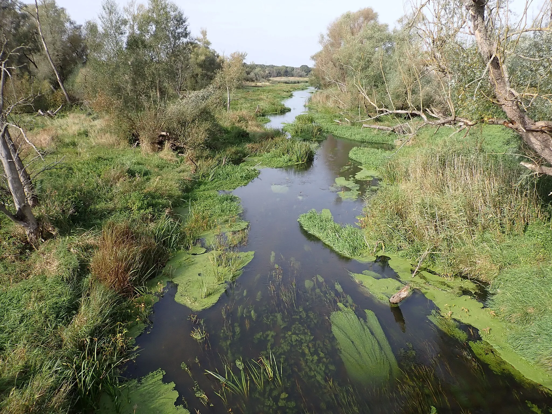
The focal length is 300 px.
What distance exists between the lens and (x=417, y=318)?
525 centimetres

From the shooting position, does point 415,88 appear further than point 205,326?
Yes

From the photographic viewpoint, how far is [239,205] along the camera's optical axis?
9859mm

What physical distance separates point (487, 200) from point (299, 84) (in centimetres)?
6901

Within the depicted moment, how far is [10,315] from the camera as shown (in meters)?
4.25

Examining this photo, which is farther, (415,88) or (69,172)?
(415,88)

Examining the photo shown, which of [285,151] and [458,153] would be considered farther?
[285,151]

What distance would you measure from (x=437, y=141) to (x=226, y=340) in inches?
500

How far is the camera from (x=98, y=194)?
7793 millimetres

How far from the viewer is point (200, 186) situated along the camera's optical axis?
10.8 m

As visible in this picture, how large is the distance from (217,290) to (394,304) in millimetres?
3431

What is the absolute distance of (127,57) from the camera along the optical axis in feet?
44.8

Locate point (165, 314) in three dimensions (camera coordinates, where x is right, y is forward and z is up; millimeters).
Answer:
(-2025, 5508, -1961)

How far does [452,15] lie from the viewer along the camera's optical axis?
447cm

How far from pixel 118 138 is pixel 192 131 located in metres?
3.02

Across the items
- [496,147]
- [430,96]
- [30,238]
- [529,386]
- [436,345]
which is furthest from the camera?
[430,96]

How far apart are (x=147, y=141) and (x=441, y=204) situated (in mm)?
10643

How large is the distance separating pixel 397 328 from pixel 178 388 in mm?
3552

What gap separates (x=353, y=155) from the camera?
15039mm

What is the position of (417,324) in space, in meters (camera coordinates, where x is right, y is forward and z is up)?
(2.42, 5.14, -2.00)

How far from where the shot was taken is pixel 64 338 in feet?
13.8

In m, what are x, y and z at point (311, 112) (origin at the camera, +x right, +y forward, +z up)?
(3.17, 27.17, 8.48)

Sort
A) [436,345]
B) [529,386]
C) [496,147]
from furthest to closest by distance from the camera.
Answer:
[496,147], [436,345], [529,386]
